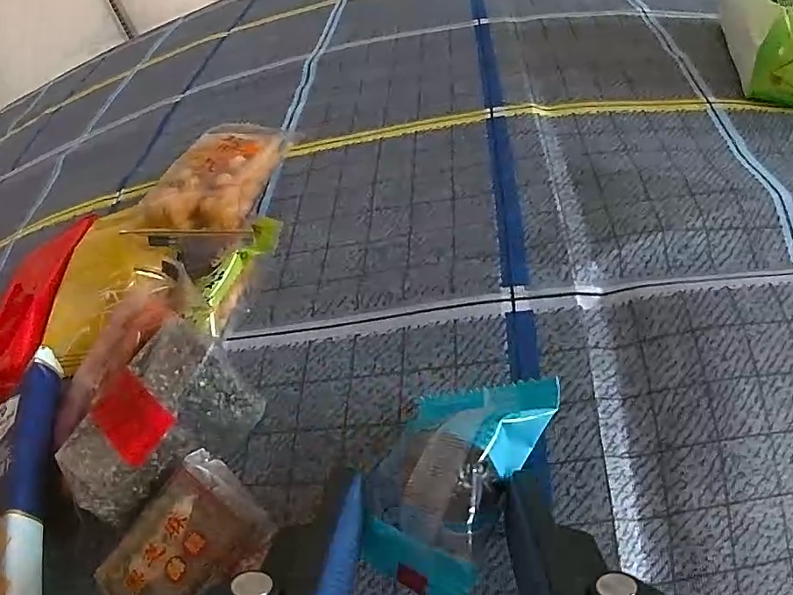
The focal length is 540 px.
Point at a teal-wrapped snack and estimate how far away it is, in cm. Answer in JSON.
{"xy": [439, 487], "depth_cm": 10.6}
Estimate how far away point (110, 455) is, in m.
0.12
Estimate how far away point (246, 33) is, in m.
0.37
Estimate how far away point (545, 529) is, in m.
0.09
